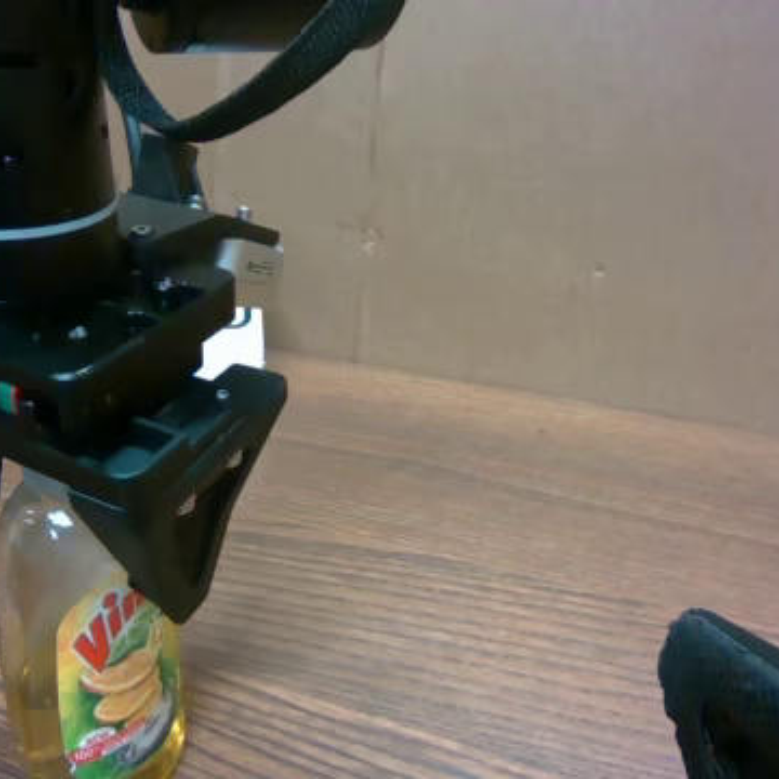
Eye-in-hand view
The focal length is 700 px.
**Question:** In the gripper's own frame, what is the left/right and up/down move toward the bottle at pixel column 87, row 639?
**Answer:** It's 76 millimetres left and 92 millimetres down in the gripper's frame.

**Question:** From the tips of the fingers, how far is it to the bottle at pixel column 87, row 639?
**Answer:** I'd put it at 153 millimetres.

